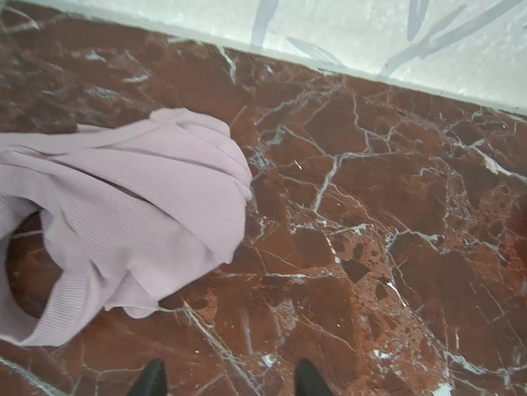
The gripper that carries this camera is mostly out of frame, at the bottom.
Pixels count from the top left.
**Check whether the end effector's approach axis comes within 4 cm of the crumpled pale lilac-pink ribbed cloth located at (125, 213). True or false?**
false

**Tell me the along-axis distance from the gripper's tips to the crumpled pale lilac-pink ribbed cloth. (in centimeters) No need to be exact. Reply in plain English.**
Estimated 14 cm.

